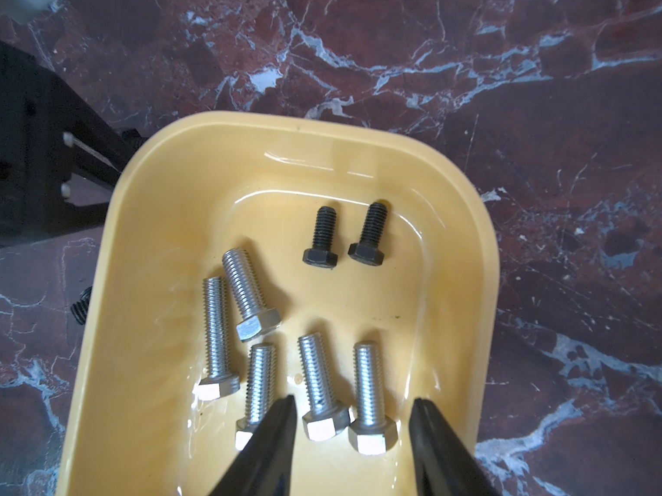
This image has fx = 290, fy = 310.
To be level with the black bolt at (319, 255), the gripper must still advance 8 centimeters.
On the wrist cam picture, the black bolt at (319, 255) is away from where the fingers aim, vertically, by 1 centimeter up.
Projected onto the approach axis, the distance from the fingertips to the silver bolt at (261, 319) comes to 6 centimeters.
In end-effector coordinates, the vertical delta from the gripper's pointing axis to the shallow yellow plastic storage box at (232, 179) is 4 centimeters up.
To line the gripper up with the black bolt at (319, 255), it needs to move 2 centimeters to the left.
To line up with the silver bolt at (261, 319), the gripper must shift left.
The distance from the camera to the shallow yellow plastic storage box is 17 centimeters.
